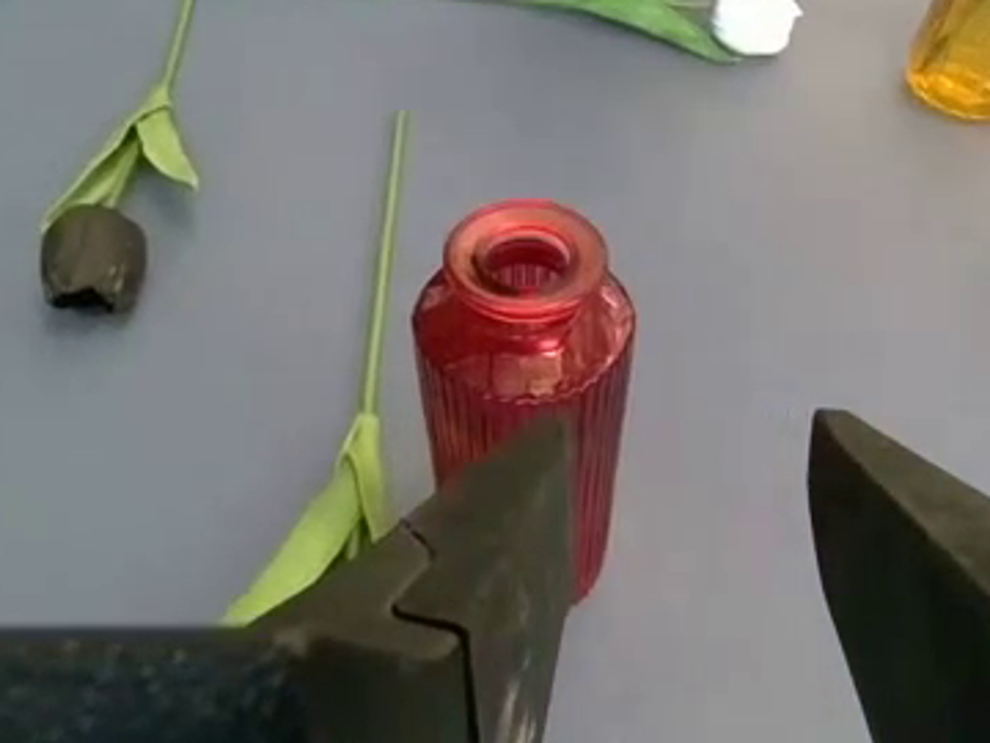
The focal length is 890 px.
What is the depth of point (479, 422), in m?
0.194
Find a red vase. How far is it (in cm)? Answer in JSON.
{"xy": [526, 309], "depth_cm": 18.1}
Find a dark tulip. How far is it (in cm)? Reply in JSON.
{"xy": [92, 240], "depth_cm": 32.7}
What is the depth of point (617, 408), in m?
0.211
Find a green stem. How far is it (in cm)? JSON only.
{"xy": [405, 119], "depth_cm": 43.0}
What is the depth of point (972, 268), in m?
0.389
